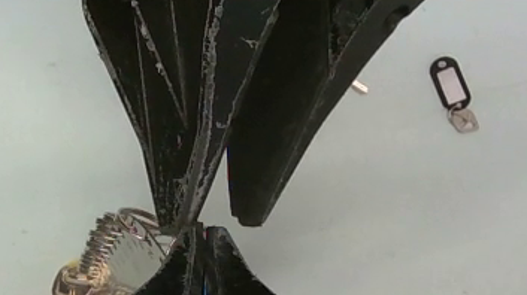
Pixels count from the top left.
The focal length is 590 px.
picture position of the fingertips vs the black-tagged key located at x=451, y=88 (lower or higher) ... lower
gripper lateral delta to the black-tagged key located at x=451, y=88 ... 19.6 centimeters to the right
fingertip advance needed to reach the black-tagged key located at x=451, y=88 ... 26.6 centimeters
